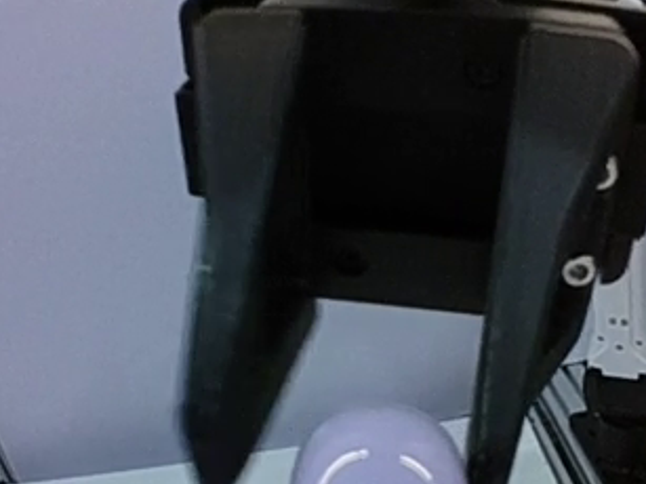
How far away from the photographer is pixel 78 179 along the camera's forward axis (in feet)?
2.572

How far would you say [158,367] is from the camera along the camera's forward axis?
33.81 inches

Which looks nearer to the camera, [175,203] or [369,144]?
[369,144]

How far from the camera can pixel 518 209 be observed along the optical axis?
0.311ft

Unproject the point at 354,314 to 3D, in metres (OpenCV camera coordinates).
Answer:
(0.037, 0.085, 0.832)

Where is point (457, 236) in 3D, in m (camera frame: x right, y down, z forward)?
(0.028, -0.001, 0.145)

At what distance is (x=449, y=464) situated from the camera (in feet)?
0.246

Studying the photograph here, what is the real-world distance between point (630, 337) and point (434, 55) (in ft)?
1.849

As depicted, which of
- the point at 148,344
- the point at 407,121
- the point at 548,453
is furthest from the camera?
the point at 148,344

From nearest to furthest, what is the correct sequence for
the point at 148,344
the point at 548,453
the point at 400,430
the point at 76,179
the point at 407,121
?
the point at 400,430 → the point at 407,121 → the point at 548,453 → the point at 76,179 → the point at 148,344

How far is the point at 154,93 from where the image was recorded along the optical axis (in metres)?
0.756

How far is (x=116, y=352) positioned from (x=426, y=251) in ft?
2.516

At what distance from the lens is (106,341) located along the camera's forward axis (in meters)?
0.848

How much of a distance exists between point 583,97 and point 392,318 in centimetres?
74.0

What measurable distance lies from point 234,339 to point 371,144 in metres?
0.065

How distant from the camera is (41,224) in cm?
79.9

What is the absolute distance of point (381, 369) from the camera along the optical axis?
0.852 metres

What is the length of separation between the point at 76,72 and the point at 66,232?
186 mm

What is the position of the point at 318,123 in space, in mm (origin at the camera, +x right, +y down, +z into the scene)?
(-1, -23, 140)

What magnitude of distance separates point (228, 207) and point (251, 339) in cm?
1.9

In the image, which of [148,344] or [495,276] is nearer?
[495,276]

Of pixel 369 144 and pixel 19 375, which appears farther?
pixel 19 375

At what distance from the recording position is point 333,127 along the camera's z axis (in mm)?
142
